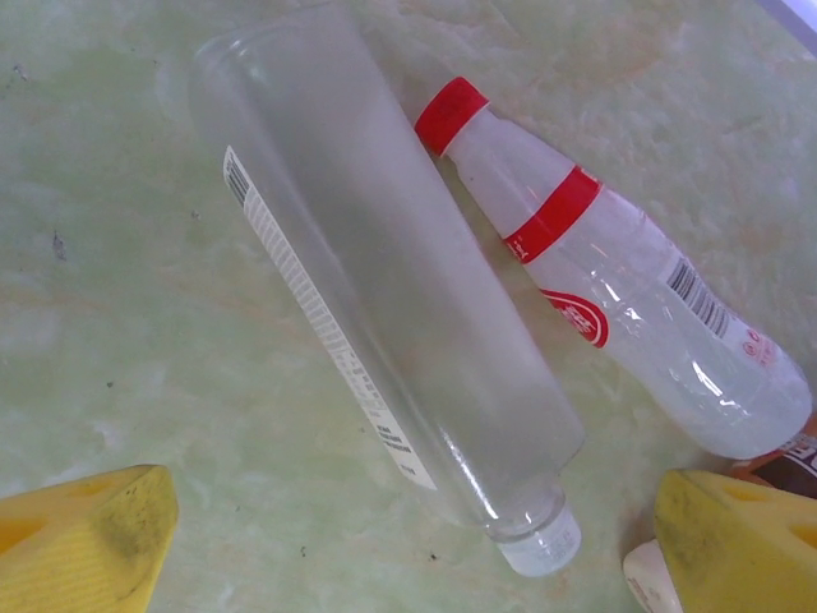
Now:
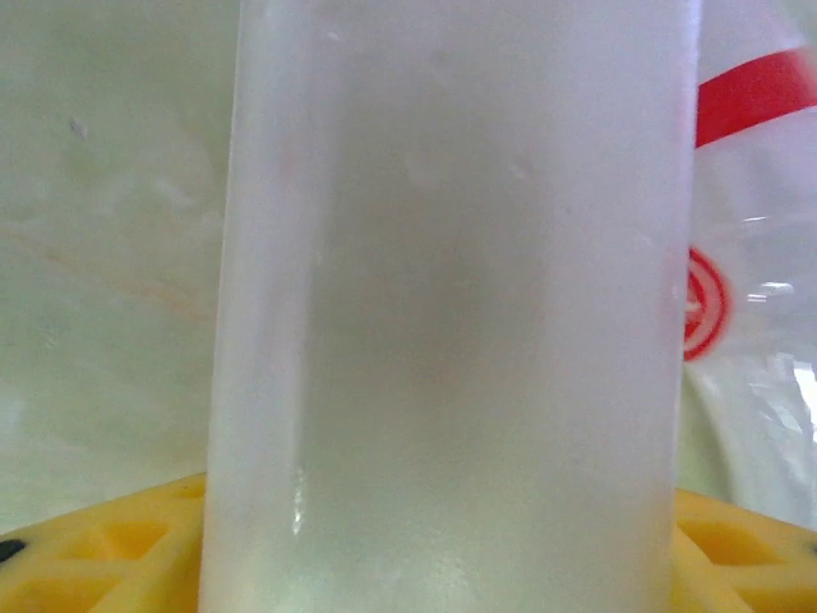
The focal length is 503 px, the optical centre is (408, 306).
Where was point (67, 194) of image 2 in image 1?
[189, 251]
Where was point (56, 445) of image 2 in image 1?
[182, 395]
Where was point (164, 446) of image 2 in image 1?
[242, 398]
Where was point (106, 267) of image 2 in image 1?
[210, 292]
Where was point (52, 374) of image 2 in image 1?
[181, 354]
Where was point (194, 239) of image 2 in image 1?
[259, 276]
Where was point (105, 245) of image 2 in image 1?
[210, 280]
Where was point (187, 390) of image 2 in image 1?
[255, 364]
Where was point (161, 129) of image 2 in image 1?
[241, 214]
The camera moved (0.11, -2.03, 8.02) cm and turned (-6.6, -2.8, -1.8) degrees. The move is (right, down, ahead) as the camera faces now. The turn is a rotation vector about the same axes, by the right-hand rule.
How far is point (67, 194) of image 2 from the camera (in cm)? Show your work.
Same point in image 1: (189, 251)
Lens distortion: small
With the camera's turn undone = (189, 251) rotated by (6.6, 2.8, 1.8) degrees = (216, 187)
Disparity in x = 216 - 67 = 149 px
Pixels from centre = 216 - 408 = -192 px
Depth = (focal length × move right - pixels from centre × move ahead) / disparity = (503 × 0.11 - (-192) × 8.02) / 149 = (55.33 - (-1539.84)) / 149 = 1595.17 / 149 = 10.7 cm
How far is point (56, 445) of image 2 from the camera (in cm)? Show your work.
Same point in image 1: (182, 395)
Lens distortion: small
With the camera's turn undone = (182, 395) rotated by (6.6, 2.8, 1.8) degrees = (212, 328)
Disparity in x = 212 - 56 = 156 px
Pixels from centre = 212 - 408 = -196 px
Depth = (focal length × move right - pixels from centre × move ahead) / disparity = (503 × 0.11 - (-196) × 8.02) / 156 = (55.33 - (-1571.92)) / 156 = 1627.25 / 156 = 10.4 cm
